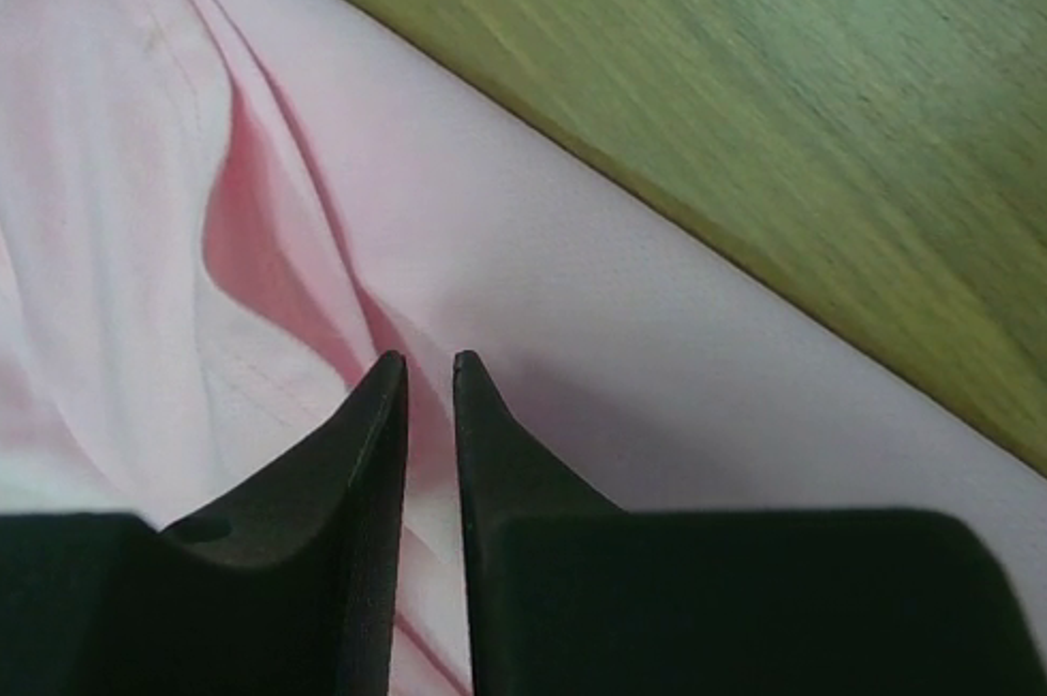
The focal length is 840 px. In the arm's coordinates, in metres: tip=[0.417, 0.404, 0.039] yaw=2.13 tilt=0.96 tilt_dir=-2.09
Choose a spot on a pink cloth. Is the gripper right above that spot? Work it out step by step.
Pink cloth: at (210, 191)
Where the gripper would land: (480, 355)
Offset right in the image ≈ -0.056 m
Offset up in the image ≈ 0.033 m
Image right, in the arm's axes = (cos(yaw), sin(yaw)) = (cos(2.13), sin(2.13)) = (-0.531, 0.848)
Image up, in the arm's axes = (-sin(yaw), cos(yaw)) = (-0.848, -0.531)
Move = offset right × image right + offset up × image up = -0.056 × (-0.531, 0.848) + 0.033 × (-0.848, -0.531) = (0.002, -0.065) m
Goal = tip + move = (0.417, 0.404) + (0.002, -0.065) = (0.419, 0.339) m
Length of the move = √(0.002² + (-0.065)²) = 0.065 m
Lined up (within 0.02 m)? 0.065 ≥ 0.02, so no
